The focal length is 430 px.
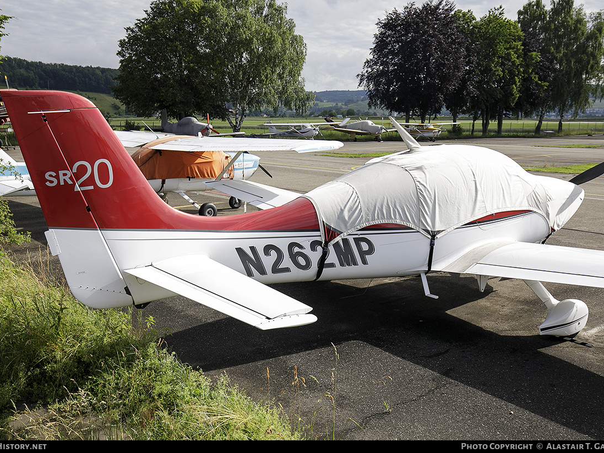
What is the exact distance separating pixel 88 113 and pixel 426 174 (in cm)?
442

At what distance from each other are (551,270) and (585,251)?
77 cm

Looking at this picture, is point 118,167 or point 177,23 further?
point 177,23

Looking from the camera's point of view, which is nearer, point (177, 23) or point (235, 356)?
point (235, 356)

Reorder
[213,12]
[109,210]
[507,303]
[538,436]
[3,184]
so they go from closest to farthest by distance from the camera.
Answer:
[538,436], [109,210], [507,303], [3,184], [213,12]

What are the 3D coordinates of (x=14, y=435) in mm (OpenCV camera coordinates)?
(-2532, 1844, 3821)

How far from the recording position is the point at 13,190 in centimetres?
1266

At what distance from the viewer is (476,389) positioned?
4.70 m

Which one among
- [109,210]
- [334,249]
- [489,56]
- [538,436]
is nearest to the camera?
[538,436]

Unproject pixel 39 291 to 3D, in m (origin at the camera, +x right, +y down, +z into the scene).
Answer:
(-3.71, 0.92, 6.12)

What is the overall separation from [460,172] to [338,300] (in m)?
2.89

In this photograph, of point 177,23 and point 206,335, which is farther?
point 177,23

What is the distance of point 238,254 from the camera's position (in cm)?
530

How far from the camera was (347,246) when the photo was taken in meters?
5.83

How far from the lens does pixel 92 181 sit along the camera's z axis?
15.2 ft

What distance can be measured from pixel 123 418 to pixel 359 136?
61196 millimetres

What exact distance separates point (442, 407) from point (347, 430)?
1087 millimetres

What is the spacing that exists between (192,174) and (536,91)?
68.7 m

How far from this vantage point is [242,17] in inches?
2076

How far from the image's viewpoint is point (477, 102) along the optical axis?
64392 mm

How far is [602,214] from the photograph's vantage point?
540 inches

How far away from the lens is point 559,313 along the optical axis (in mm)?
5748

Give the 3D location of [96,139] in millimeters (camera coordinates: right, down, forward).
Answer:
(-2185, -926, 4603)
